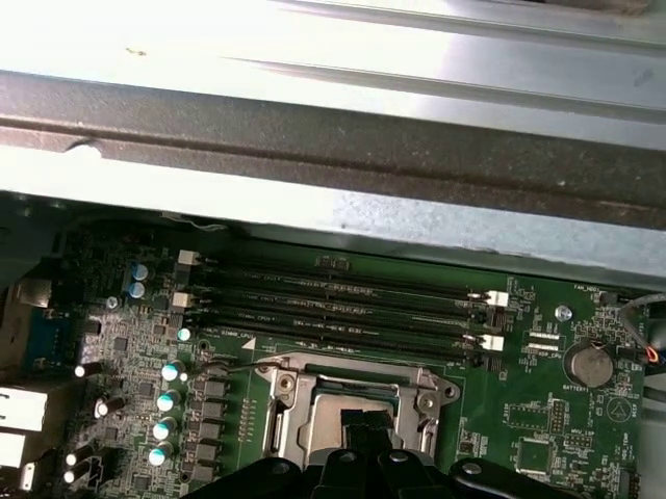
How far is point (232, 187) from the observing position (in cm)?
6.3

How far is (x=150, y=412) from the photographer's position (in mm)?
207

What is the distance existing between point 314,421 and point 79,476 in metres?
0.12

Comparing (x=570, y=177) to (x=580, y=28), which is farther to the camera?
(x=580, y=28)

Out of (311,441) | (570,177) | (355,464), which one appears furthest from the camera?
(311,441)

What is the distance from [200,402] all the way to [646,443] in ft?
0.77

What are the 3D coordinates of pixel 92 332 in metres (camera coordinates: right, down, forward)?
(-0.124, 0.040, 0.210)

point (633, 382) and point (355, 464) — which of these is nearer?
point (355, 464)

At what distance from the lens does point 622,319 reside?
0.19m

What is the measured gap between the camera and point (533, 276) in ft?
0.68

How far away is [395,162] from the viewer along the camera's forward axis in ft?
0.20

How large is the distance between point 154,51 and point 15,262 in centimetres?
15.5

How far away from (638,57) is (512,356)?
0.19 metres

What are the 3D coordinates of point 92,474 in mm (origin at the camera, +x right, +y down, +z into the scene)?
(-116, 106, 196)

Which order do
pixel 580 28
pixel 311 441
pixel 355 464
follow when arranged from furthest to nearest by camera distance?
pixel 580 28 > pixel 311 441 > pixel 355 464

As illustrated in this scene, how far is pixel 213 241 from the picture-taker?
211 millimetres

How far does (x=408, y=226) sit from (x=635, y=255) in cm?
3.4

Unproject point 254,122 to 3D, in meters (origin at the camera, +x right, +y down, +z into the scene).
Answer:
(-0.012, -0.020, 0.061)

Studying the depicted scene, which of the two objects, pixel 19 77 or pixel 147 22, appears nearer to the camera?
pixel 19 77

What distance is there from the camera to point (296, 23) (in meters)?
0.24

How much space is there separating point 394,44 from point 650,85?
0.493ft

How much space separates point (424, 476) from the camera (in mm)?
96

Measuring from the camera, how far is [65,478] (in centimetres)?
19.5
